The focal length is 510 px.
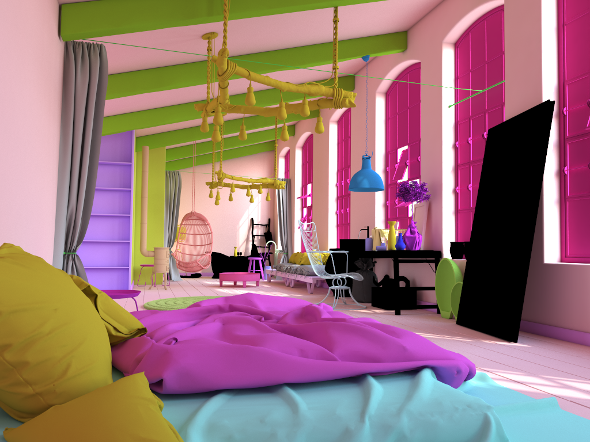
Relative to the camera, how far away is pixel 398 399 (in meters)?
2.04

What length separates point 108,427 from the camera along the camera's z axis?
144 centimetres

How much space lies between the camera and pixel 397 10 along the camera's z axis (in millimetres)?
6702

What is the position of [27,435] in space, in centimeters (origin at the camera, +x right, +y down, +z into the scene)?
(-79, 62, 150)

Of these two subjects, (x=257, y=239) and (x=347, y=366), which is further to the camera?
(x=257, y=239)

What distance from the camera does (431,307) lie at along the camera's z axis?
21.4ft

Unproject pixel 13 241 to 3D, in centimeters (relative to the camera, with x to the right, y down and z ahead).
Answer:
(-173, 9, 314)

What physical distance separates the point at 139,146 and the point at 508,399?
30.1ft

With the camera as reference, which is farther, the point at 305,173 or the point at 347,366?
the point at 305,173

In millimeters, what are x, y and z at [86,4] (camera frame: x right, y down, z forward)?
(-1849, -1973, 4524)

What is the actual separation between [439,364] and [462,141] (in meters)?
4.81

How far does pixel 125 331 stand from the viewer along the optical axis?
2575 mm

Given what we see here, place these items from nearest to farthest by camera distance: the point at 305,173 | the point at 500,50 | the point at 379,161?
1. the point at 500,50
2. the point at 379,161
3. the point at 305,173

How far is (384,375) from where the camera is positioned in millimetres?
2378

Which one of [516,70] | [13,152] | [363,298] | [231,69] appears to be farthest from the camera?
[363,298]

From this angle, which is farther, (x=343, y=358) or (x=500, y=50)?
(x=500, y=50)

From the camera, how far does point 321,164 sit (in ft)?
37.3

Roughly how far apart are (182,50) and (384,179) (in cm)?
403

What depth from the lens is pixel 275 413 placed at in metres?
1.86

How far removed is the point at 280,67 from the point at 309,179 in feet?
19.6

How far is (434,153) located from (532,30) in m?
2.07

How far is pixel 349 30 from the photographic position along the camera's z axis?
703 centimetres

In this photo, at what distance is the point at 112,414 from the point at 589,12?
208 inches
